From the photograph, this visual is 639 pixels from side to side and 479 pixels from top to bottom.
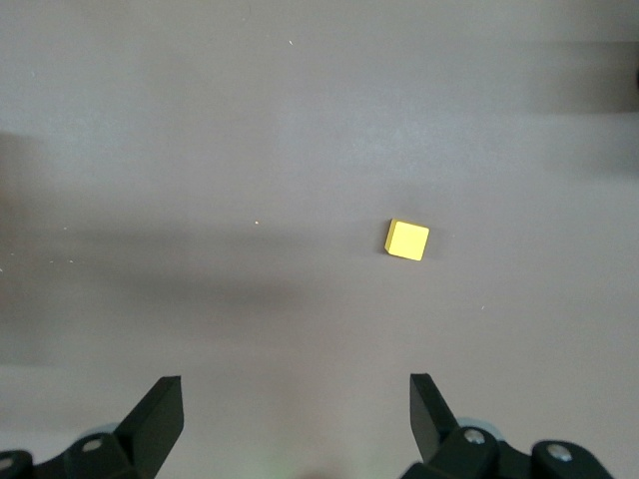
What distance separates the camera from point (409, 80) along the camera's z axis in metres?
0.570

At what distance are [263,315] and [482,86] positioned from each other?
49.3 centimetres

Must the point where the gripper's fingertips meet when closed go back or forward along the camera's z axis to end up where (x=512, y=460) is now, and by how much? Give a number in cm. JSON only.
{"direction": "back", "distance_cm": 6.1}

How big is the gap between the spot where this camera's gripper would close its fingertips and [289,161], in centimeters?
47.1

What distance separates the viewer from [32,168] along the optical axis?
1.998 feet

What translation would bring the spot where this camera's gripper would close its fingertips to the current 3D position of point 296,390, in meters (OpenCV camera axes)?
(-0.034, 0.197, 0.498)

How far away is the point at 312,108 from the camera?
58.2cm

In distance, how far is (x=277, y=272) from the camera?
627mm

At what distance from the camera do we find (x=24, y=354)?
666mm

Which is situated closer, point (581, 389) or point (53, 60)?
point (53, 60)

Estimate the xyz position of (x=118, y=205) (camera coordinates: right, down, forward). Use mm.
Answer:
(-327, -58, 616)

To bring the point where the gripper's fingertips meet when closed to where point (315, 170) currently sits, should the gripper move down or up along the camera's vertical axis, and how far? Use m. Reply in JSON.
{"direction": "up", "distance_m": 0.169}

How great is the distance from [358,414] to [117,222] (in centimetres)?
51.7

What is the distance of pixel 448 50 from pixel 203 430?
0.742 m

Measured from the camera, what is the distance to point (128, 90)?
58.5 cm

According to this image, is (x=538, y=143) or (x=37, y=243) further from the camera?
(x=37, y=243)

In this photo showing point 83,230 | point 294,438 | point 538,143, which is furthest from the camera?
point 294,438

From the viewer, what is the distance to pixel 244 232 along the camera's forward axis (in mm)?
617

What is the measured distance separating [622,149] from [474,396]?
1.489 feet

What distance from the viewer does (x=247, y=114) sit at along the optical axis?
586 millimetres

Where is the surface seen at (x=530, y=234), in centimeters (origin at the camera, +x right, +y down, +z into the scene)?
(32.7, -1.1, 60.3)

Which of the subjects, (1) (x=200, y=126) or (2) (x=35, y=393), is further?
(2) (x=35, y=393)

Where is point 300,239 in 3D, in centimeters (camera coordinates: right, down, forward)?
(-3.5, -0.2, 61.7)

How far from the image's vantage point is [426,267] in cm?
61.8

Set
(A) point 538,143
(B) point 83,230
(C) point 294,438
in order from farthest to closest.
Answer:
(C) point 294,438 > (B) point 83,230 > (A) point 538,143

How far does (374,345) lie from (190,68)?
524mm

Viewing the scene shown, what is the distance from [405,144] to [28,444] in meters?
0.846
